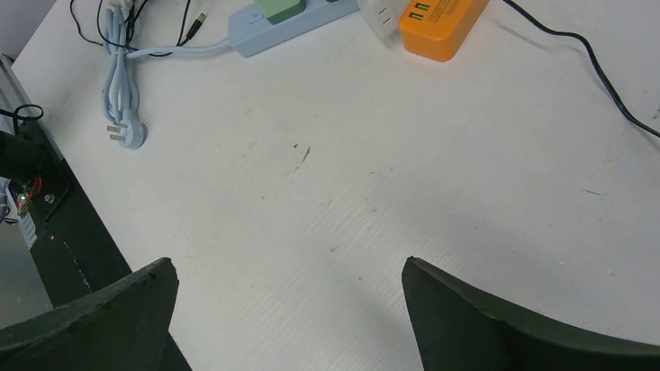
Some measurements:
Q: From the camera's view, which side of the gripper, right or left, is opposite the side the orange power strip at (438, 22) is on?
A: left
Q: If the frame were rotated by two half-turns, where would the orange power strip at (438, 22) sit relative to the light blue socket block at (257, 35), right or left?
A: right
